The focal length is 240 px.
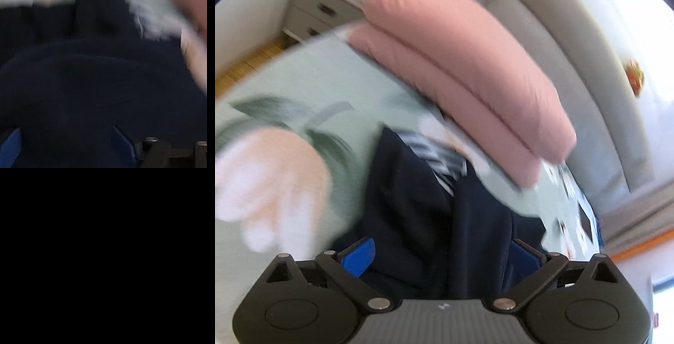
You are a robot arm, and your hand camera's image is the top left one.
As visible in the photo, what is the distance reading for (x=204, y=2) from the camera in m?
0.49

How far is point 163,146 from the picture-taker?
0.310 feet

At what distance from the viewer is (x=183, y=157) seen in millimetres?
88

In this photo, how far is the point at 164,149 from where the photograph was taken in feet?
0.30

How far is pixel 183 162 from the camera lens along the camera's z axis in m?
0.09

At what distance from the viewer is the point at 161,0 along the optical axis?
0.54m

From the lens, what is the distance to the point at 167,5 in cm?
53.8

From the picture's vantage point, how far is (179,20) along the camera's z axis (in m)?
0.51

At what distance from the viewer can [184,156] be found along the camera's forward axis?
0.09m
